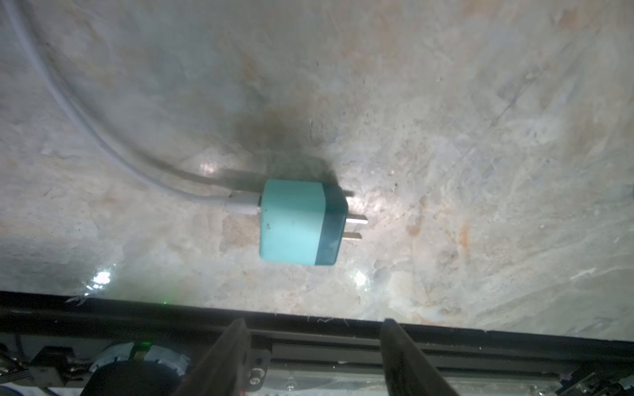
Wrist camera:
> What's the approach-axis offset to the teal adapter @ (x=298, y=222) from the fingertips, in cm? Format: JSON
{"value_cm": 4.1}
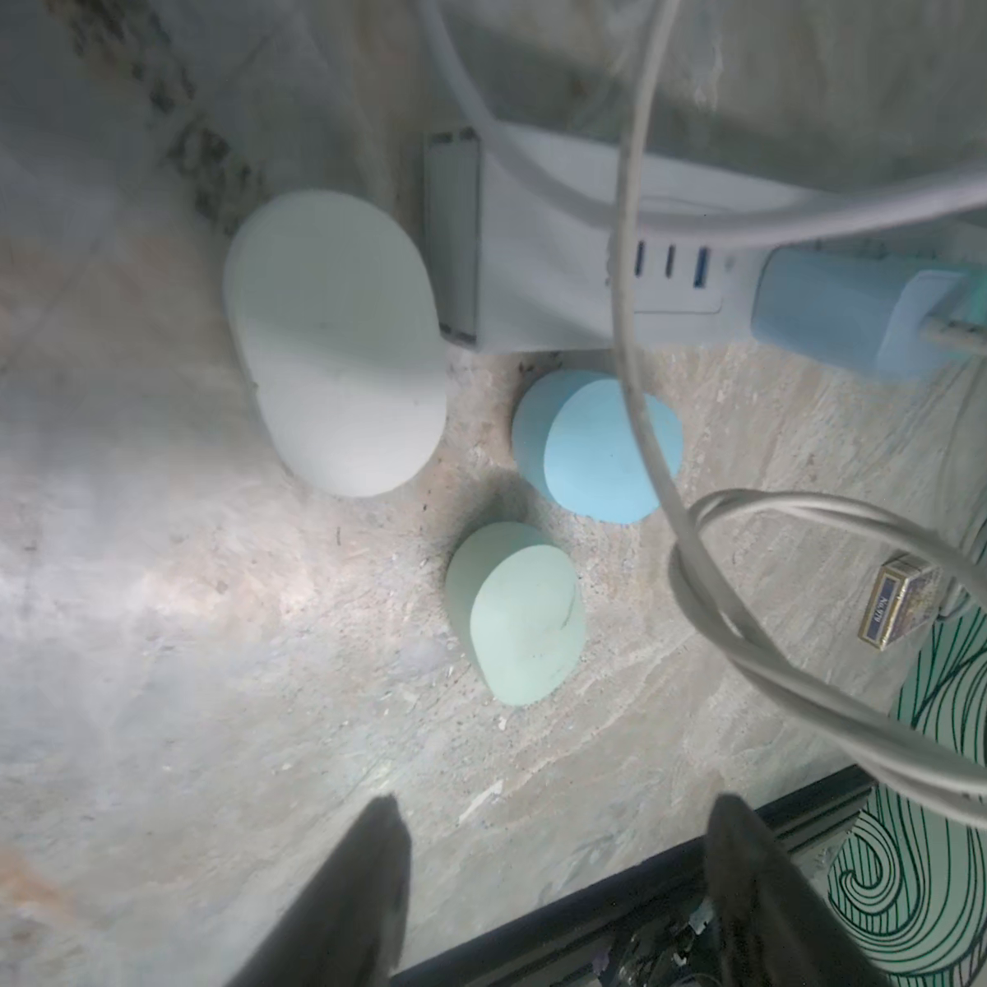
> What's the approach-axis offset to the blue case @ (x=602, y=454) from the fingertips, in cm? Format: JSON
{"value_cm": 9.3}
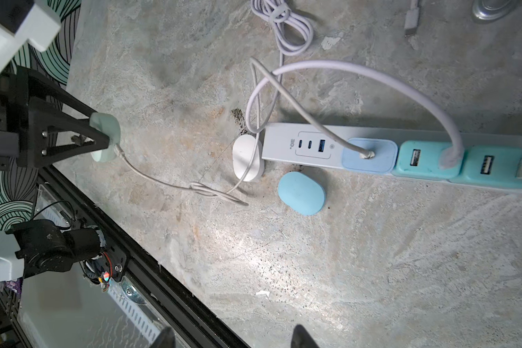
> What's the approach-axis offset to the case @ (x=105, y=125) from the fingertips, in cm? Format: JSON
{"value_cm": 22.8}
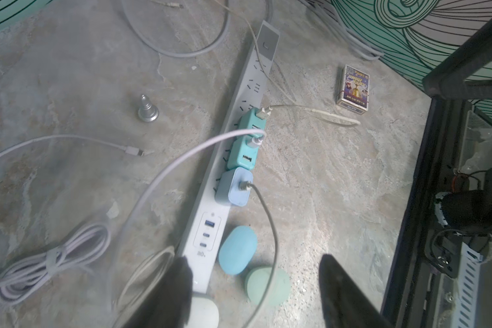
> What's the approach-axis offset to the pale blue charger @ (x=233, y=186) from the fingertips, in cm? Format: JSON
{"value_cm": 15.0}
